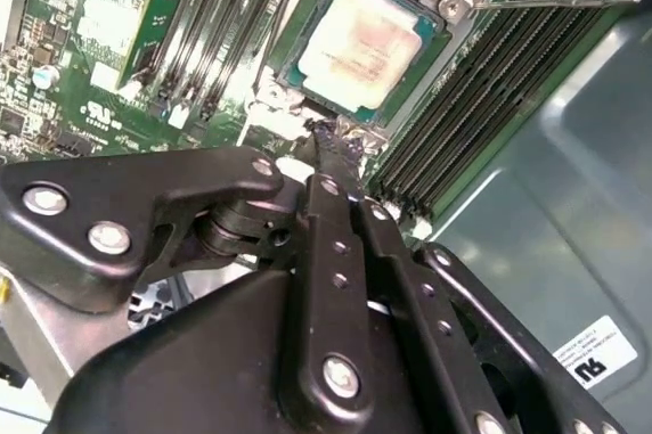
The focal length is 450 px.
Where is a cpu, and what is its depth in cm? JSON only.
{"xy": [368, 37], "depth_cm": 19.0}
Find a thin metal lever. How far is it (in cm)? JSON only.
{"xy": [555, 0], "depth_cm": 14.4}
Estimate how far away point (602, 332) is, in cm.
14.5
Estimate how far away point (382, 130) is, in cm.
22.0
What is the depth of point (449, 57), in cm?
20.1
